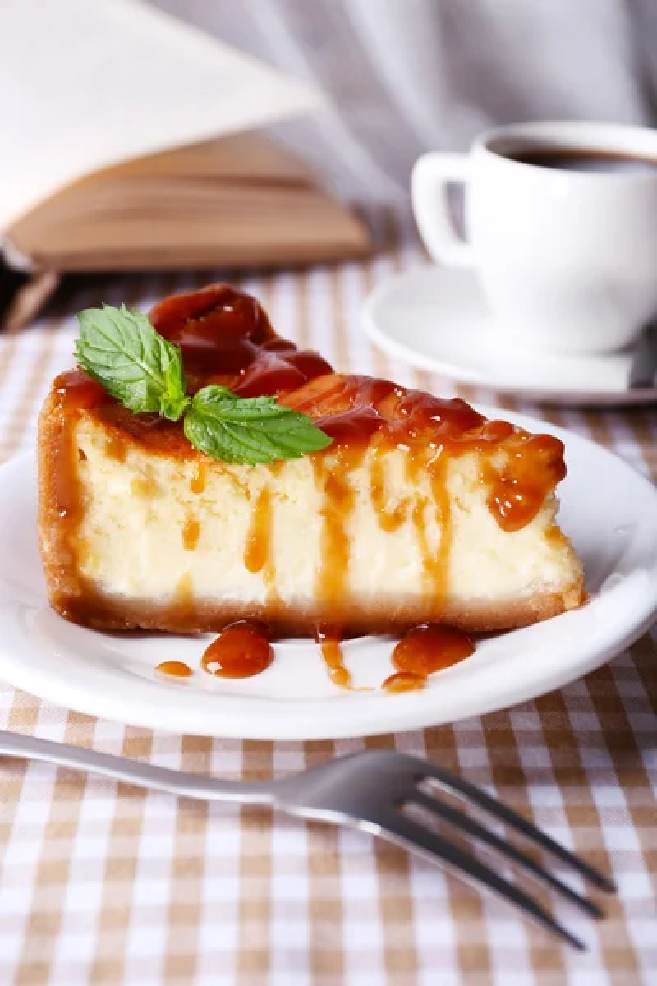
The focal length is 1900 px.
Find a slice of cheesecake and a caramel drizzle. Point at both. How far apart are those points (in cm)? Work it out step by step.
Slice of cheesecake: at (296, 516), depth ≈ 38.5 cm
Caramel drizzle: at (335, 523), depth ≈ 38.5 cm
Offset across the image ≈ 0.8 cm
Depth offset = 38.5 − 38.5 = 0.0 cm
Straight-line distance = √(offset across the image² + depth offset²) = √(0.8² + 0.0²) = 0.8 cm
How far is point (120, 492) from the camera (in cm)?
38.5
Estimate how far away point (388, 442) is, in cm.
38.0
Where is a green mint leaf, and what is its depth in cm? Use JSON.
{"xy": [248, 428], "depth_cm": 37.5}
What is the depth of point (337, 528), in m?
0.385
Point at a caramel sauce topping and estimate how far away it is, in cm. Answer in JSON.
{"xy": [345, 418], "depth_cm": 38.3}
